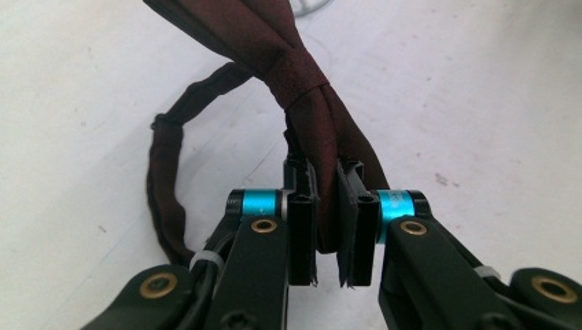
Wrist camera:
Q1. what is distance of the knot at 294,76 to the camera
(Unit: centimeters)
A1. 8.8 cm from the camera.

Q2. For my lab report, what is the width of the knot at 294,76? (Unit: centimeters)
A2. 1.6 cm or so.

